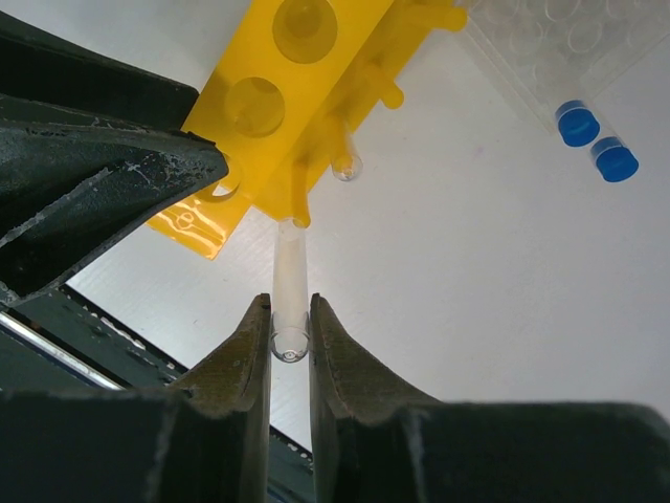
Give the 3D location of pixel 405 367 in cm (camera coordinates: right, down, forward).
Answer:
(5.4, 9.0, 35.6)

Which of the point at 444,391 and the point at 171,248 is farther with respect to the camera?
the point at 444,391

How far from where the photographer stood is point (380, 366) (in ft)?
0.296

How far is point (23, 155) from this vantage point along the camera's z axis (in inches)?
4.55

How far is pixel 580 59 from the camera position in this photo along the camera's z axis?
0.244 meters

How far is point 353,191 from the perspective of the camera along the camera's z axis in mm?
279

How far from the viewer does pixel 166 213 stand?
0.593 ft

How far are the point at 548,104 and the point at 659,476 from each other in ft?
0.865

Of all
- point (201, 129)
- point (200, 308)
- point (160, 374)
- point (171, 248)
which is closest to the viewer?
point (201, 129)

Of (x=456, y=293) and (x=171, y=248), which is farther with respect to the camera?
(x=456, y=293)

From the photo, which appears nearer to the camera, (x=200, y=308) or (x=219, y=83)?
(x=219, y=83)

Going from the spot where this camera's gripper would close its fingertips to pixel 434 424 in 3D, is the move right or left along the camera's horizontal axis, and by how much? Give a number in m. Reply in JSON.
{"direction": "right", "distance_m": 0.022}

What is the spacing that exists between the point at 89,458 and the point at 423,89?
0.254 m

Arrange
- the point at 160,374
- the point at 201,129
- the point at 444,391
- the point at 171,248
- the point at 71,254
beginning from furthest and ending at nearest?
1. the point at 444,391
2. the point at 160,374
3. the point at 171,248
4. the point at 201,129
5. the point at 71,254

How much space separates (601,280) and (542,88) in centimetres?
15.0

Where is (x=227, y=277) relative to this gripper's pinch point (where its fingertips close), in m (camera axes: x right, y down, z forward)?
(-0.059, 0.001, 0.154)

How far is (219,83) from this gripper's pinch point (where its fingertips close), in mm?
82

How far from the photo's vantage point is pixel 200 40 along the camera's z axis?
230 millimetres

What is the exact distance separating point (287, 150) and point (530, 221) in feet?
0.629

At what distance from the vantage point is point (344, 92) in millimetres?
239

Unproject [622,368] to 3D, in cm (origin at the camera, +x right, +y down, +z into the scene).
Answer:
(22.6, 9.2, 37.4)

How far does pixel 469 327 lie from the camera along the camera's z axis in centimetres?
34.1

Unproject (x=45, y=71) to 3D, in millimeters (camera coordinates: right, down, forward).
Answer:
(-93, -58, 137)

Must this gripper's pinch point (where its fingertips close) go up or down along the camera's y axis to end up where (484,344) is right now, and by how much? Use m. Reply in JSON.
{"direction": "down", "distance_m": 0.053}

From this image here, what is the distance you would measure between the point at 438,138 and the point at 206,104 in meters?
0.150

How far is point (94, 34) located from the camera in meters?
0.223

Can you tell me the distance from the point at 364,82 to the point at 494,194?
0.363 ft
